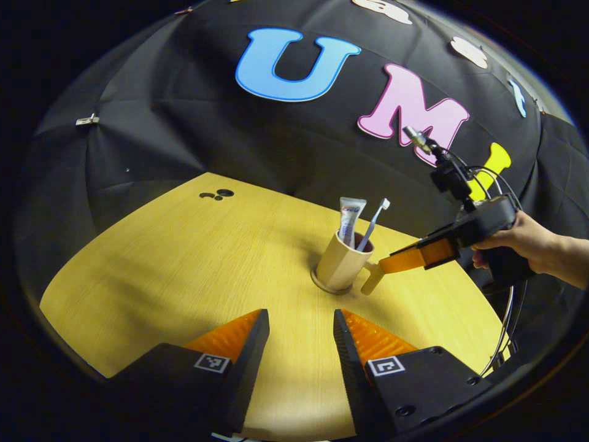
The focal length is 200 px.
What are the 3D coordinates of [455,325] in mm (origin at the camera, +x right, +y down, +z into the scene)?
(397, 293, 298)

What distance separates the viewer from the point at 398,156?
21.69 inches

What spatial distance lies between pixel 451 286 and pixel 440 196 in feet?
1.28

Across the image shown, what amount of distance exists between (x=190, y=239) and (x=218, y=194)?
23.7cm

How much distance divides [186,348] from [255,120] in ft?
2.01

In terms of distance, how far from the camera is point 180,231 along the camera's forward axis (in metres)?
0.35

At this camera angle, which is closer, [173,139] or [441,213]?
[173,139]

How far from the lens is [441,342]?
0.815 feet

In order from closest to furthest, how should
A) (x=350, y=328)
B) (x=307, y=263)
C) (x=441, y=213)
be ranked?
(x=350, y=328), (x=307, y=263), (x=441, y=213)

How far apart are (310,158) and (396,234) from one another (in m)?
0.47

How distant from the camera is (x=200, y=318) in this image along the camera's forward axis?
213 millimetres

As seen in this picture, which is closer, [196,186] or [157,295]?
[157,295]

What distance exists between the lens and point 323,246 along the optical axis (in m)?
0.48

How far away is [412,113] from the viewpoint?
446mm

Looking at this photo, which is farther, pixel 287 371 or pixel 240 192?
pixel 240 192

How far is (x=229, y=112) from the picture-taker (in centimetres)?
49.4

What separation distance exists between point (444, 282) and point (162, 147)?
1.05 metres

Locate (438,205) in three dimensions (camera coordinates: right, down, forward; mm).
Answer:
(575, -75, 635)

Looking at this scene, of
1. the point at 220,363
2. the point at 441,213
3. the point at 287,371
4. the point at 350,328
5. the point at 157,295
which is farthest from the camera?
the point at 441,213

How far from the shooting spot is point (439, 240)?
196mm

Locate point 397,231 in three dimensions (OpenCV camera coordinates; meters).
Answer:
(0.428, 0.045, 0.742)

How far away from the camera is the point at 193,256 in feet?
1.02

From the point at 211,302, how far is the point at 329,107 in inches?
23.40
